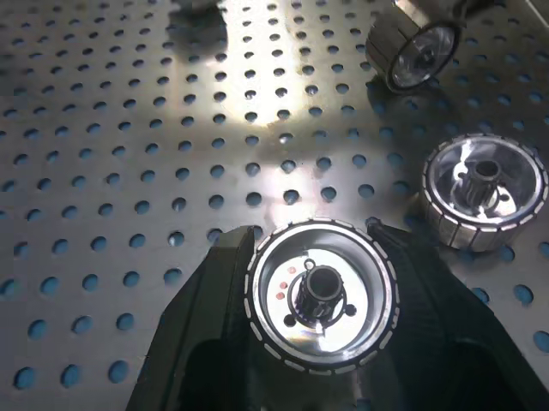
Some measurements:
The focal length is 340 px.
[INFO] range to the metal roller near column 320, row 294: 8.6 cm
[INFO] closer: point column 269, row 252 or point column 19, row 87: point column 269, row 252
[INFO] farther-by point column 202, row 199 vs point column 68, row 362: 2.8 cm
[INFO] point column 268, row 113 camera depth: 15.5 cm
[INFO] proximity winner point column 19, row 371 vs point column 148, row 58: point column 19, row 371
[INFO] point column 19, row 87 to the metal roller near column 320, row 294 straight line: 18.9 cm
